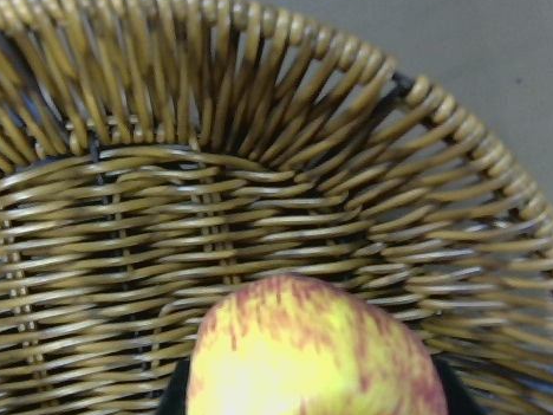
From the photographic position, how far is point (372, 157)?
16.8 cm

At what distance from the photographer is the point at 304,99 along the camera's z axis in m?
0.16

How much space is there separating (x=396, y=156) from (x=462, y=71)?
0.04m

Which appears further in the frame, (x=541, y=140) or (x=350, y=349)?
(x=541, y=140)

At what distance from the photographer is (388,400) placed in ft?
0.37

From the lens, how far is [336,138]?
0.544ft

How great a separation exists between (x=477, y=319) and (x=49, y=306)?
14.2 cm

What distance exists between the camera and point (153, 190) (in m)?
0.17

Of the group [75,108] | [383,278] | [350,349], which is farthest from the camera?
[383,278]

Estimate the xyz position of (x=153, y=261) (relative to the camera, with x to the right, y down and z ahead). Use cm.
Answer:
(-4.1, 1.8, 18.2)

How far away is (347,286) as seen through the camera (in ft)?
0.61

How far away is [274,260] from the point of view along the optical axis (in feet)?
0.60

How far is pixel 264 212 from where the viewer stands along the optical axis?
17.9 centimetres

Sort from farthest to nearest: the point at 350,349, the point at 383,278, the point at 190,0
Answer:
the point at 383,278
the point at 190,0
the point at 350,349

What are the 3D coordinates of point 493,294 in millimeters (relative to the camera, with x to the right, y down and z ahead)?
(70, 28, 179)

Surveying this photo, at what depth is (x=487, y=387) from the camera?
0.613 feet

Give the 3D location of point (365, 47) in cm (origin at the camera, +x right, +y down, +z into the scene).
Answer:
(2.3, -4.2, 14.4)

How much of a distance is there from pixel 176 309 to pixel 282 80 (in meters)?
0.08

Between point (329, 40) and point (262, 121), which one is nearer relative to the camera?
point (329, 40)

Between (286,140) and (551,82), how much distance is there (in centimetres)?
8.6

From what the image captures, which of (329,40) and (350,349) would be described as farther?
(329,40)

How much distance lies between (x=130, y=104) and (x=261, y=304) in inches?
3.02
